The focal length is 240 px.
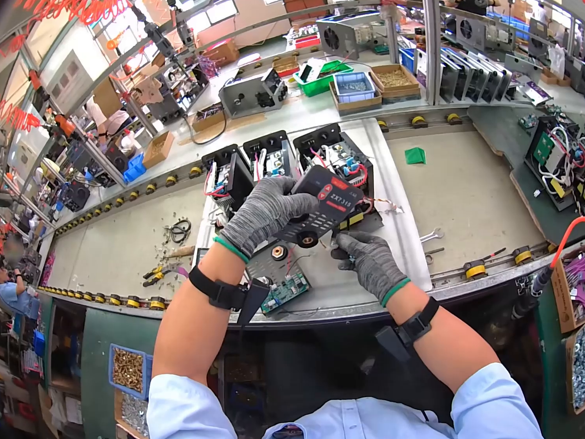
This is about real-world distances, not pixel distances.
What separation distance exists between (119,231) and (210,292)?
106.8 centimetres

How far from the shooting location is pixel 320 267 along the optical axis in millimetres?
514

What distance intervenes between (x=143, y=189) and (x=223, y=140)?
0.500m

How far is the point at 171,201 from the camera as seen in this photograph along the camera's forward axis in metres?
0.957

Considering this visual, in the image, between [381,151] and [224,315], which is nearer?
[224,315]

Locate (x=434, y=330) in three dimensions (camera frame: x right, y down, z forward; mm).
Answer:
(205, 164, 279)

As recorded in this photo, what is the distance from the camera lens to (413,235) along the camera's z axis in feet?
1.590

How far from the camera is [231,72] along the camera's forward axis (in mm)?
1572

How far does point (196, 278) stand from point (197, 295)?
0.92 inches

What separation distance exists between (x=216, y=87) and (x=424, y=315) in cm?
178.2

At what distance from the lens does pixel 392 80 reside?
30.19 inches

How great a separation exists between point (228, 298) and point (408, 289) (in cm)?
26.7

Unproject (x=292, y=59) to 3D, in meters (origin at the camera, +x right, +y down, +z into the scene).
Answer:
(-0.018, -1.119, 1.418)

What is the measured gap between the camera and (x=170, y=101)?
122.2cm

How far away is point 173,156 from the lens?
1.011 m

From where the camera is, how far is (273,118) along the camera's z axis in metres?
0.909

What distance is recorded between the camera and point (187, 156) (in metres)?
0.967

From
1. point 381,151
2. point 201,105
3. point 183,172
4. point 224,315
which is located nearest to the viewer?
point 224,315

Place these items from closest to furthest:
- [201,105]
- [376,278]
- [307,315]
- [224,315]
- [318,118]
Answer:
[224,315]
[376,278]
[307,315]
[318,118]
[201,105]

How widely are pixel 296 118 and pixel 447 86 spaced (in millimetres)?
604

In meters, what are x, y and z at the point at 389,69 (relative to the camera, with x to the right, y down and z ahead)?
(0.389, -0.620, 0.790)

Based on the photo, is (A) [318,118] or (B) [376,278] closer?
(B) [376,278]

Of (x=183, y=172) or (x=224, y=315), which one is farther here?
(x=183, y=172)
